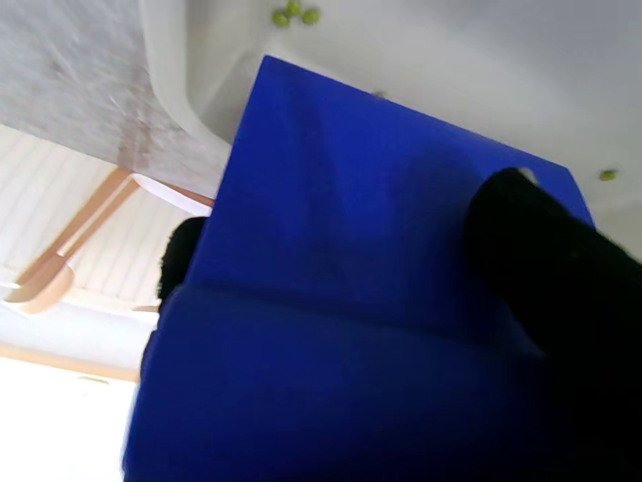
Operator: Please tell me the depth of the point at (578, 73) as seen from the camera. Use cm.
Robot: 11.1 cm.
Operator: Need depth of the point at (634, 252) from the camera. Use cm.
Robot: 16.5 cm.
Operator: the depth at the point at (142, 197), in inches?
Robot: 14.4 in.
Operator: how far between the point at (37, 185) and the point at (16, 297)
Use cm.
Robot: 9.7 cm.
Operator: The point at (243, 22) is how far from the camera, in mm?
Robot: 121 mm.
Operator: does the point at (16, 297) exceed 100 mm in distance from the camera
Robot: Yes.
